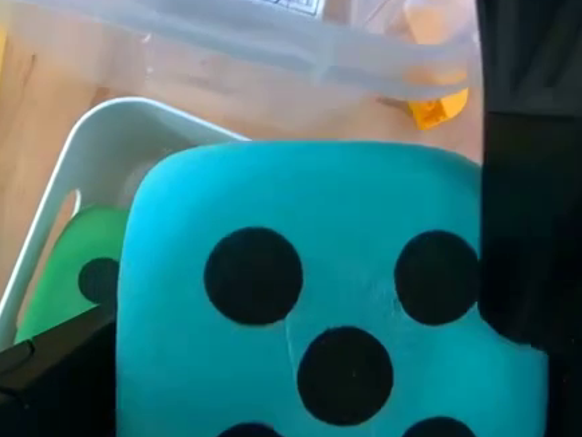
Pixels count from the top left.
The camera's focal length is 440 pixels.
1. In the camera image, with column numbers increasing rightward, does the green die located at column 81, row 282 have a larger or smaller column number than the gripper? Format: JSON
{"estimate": "smaller"}
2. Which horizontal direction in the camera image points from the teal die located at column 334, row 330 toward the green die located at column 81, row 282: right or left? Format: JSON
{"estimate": "left"}
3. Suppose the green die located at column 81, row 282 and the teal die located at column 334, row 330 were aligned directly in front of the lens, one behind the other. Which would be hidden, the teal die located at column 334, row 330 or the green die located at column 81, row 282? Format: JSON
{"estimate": "the green die"}
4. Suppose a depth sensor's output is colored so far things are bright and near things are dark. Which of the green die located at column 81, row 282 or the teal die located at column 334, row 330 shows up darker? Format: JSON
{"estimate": "the teal die"}
